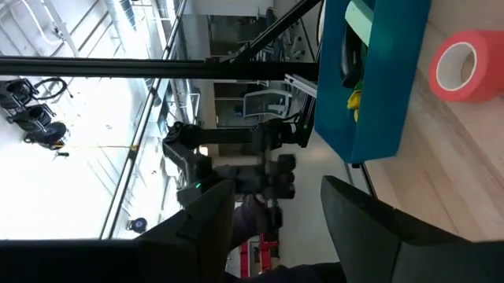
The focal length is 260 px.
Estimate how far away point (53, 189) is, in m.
2.651
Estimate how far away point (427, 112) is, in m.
0.297
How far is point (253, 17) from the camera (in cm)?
430.4
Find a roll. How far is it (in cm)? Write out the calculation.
Location: (459, 67)
Endpoints: (466, 31), (466, 101)
Size in the image = 101 - 31 = 70 px
Actual size ≈ 6.1 cm
Distance from the camera = focal length · actual size / size in the image = 260 · 6.1 / 70 = 22.7 cm
